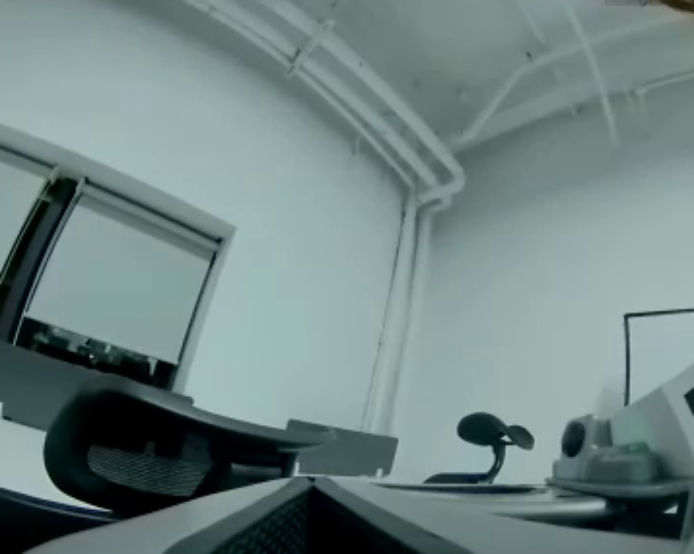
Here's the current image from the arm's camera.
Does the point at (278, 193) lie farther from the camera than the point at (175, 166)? yes
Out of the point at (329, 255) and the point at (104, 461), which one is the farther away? the point at (329, 255)
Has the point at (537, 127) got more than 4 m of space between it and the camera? no
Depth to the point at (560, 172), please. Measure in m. 1.80 m
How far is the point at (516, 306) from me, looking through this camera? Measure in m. 1.61 m
